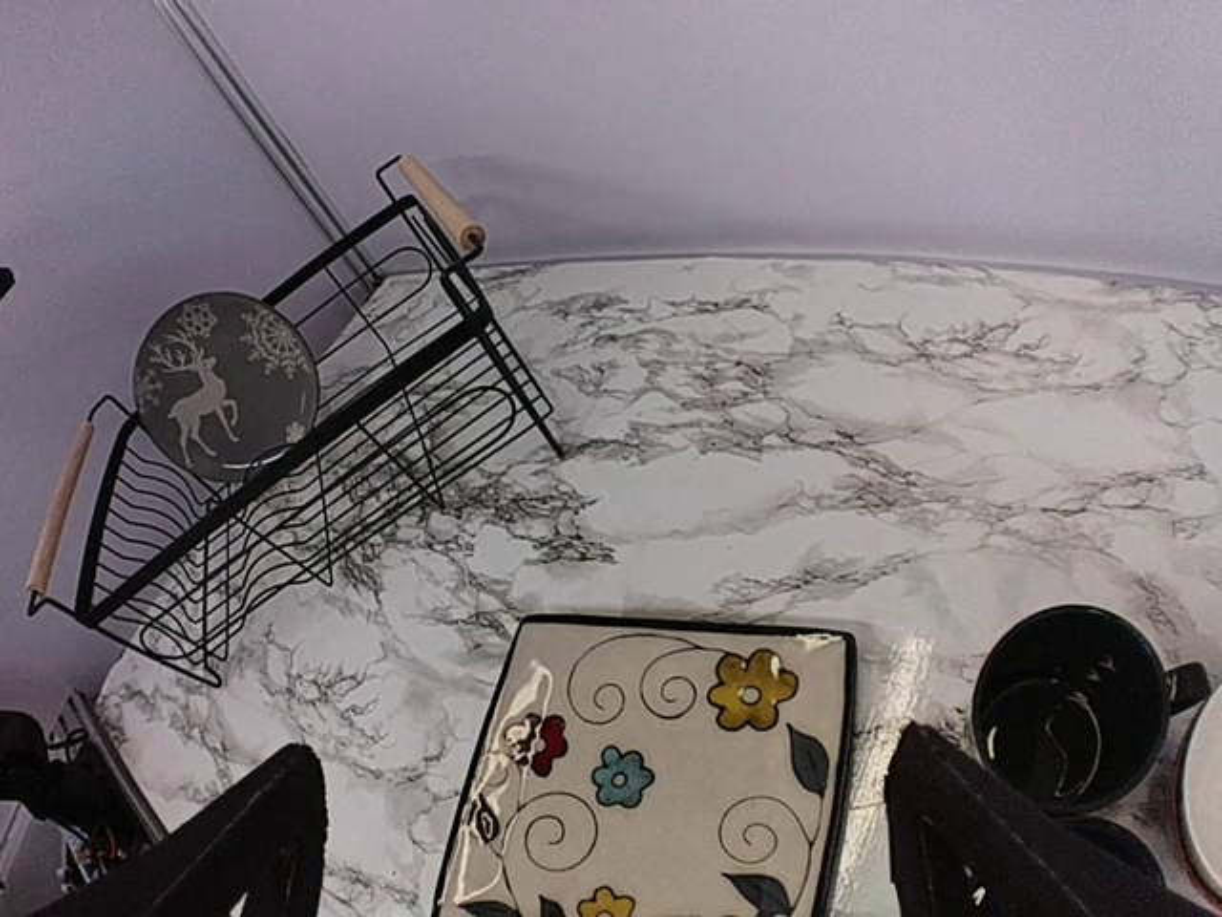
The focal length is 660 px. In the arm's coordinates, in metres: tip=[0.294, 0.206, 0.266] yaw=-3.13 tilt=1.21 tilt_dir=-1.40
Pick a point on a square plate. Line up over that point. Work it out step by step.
Square plate: pixel (659, 768)
Going straight down, the gripper lands at: (788, 872)
Offset right in the picture ≈ -0.064 m
Offset up in the picture ≈ 0.067 m
Picture right, in the arm's axes = (cos(yaw), sin(yaw)) = (cos(-3.13), sin(-3.13)) = (-1.000, -0.012)
Picture up, in the arm's axes = (-sin(yaw), cos(yaw)) = (0.012, -1.000)
Move = offset right × picture right + offset up × picture up = -0.064 × (-1.000, -0.012) + 0.067 × (0.012, -1.000) = (0.065, -0.066) m
Goal = tip + move = (0.294, 0.206) + (0.065, -0.066) = (0.359, 0.140) m
Length of the move = √(0.065² + (-0.066)²) = 0.093 m
Lined up before the move (within 0.02 m)? 0.093 ≥ 0.02, so no
